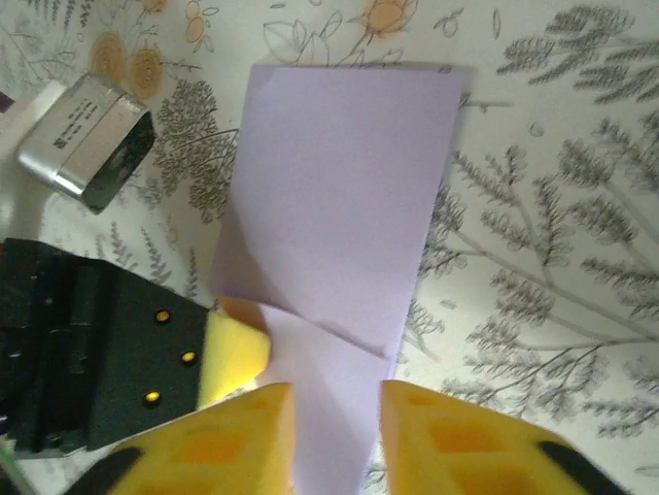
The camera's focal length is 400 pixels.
The z-distance from the camera to the spot at pixel (x=242, y=442) is 0.068 m.
From where the picture was taken, the spot at pixel (x=79, y=147) is about 0.139 m away.
From the viewpoint of this photo, the spot at pixel (x=589, y=455) is 0.115 m away.
Of the spot at pixel (x=478, y=437) and the spot at pixel (x=482, y=132), the one farther from the camera is the spot at pixel (x=482, y=132).
